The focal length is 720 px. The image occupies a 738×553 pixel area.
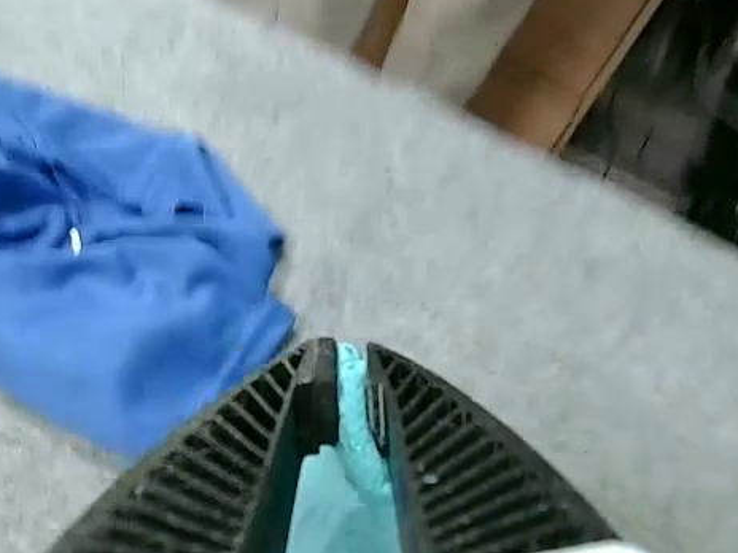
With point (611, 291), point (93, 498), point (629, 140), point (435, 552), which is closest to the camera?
point (435, 552)

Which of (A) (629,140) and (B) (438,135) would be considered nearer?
(B) (438,135)

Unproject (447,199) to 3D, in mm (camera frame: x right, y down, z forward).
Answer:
(54, -53, 492)

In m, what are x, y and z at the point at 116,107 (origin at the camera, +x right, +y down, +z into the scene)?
(-0.173, -0.116, 0.494)

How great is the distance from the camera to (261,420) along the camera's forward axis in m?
0.111

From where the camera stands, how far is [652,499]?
0.406 meters

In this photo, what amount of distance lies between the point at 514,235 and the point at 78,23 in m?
0.352

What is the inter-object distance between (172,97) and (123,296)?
0.164 metres

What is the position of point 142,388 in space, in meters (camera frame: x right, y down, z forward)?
(-0.116, 0.057, 0.377)

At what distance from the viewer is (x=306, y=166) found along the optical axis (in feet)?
1.610

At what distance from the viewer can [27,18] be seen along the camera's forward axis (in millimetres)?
524

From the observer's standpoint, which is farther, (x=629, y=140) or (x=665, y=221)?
(x=629, y=140)

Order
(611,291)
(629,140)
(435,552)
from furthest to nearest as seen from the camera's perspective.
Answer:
(629,140) → (611,291) → (435,552)

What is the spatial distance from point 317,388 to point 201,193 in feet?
1.166

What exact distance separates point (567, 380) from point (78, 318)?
28.2 centimetres

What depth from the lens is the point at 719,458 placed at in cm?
42.2

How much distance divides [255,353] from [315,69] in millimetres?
241

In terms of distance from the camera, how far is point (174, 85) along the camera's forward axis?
20.10 inches

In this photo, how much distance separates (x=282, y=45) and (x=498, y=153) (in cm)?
18.4

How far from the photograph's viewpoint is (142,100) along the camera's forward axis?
50.1cm

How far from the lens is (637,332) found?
0.458m

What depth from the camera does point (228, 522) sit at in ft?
0.291
